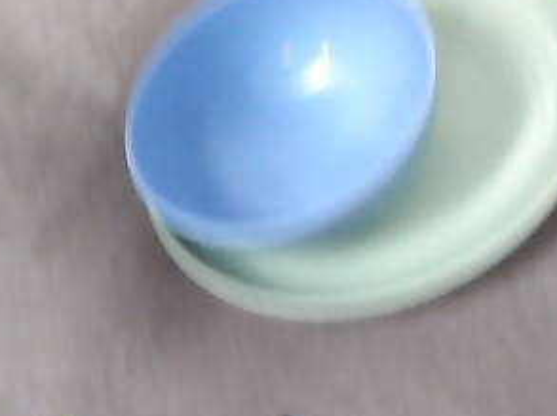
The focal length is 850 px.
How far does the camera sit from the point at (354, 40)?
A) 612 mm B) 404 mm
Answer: B
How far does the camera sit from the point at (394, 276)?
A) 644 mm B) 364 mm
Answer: B
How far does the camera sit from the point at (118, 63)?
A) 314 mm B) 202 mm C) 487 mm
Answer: C
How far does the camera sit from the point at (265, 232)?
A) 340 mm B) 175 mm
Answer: A
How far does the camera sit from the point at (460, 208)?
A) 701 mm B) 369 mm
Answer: B
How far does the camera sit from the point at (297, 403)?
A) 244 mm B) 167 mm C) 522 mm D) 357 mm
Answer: D
